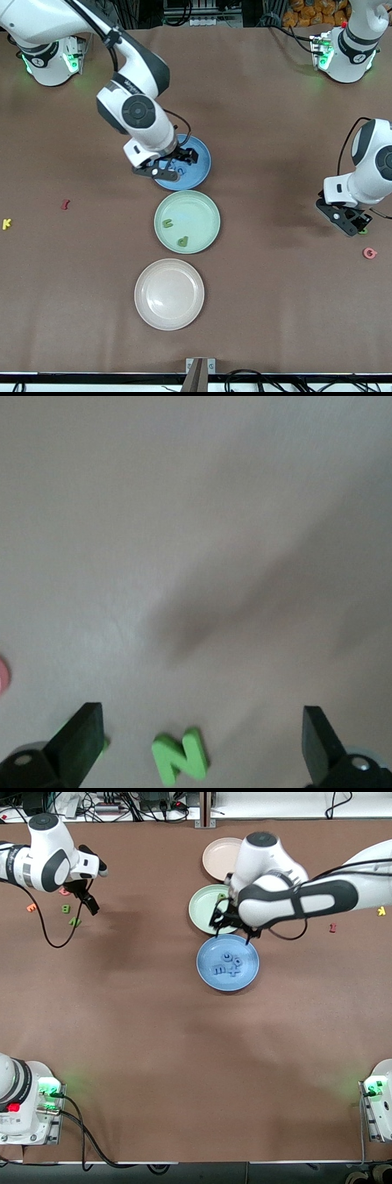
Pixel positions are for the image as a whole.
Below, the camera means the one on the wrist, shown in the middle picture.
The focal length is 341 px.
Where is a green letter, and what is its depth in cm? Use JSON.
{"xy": [180, 757], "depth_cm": 21.1}
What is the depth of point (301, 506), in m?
0.194
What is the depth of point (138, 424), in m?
0.190
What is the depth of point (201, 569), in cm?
20.1
